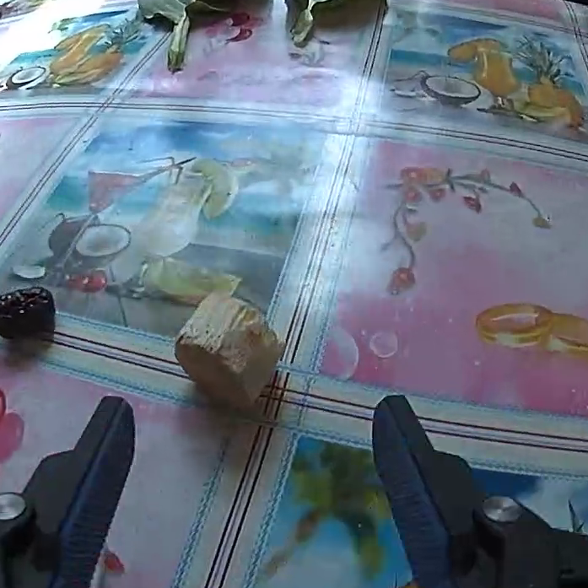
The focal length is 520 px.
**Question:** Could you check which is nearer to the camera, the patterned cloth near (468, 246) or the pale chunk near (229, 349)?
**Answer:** the pale chunk

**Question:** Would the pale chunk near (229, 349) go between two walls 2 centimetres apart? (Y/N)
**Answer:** N

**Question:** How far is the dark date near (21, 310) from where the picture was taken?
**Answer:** approximately 18.0 centimetres

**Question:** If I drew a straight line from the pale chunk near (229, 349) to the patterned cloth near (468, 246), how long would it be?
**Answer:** approximately 11.0 centimetres

